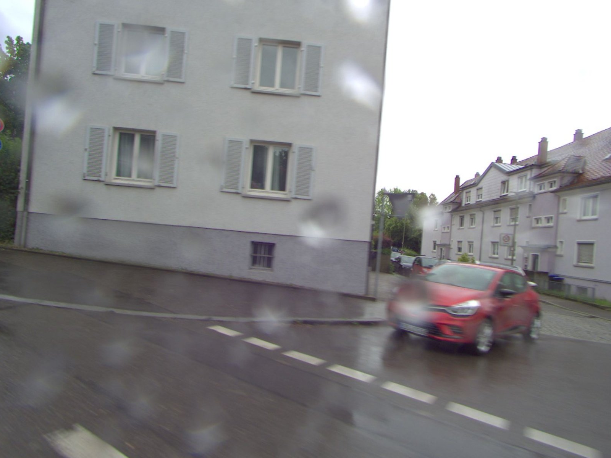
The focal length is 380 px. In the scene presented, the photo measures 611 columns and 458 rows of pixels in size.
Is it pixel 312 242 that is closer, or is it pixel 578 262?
pixel 312 242

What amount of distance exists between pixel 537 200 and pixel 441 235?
19878 mm

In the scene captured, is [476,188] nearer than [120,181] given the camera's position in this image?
No

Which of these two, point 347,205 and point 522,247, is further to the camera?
point 522,247

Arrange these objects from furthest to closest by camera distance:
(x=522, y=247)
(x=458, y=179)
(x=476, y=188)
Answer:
1. (x=458, y=179)
2. (x=476, y=188)
3. (x=522, y=247)

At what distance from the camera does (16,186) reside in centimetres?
1047

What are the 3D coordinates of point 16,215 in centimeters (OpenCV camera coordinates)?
(-800, -36, 1082)

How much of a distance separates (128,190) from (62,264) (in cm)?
242

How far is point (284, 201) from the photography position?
1038cm

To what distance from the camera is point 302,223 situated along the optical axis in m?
10.4

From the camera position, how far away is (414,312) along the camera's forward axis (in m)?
6.09

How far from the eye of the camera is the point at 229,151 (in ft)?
34.1

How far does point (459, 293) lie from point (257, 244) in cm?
590

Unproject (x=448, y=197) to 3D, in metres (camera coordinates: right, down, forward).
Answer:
(20.36, -4.34, 52.80)

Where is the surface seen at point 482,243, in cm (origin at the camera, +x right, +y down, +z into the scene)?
(1698, 134, 3537)

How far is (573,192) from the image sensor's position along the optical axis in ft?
76.3

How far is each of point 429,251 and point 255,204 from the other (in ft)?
147

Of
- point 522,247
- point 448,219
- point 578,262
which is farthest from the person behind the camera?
point 448,219

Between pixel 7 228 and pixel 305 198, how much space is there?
805 centimetres

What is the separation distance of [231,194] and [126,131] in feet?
11.0

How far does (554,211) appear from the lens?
24993 mm

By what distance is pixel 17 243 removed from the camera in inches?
409

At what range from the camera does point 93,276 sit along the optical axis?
8228 millimetres
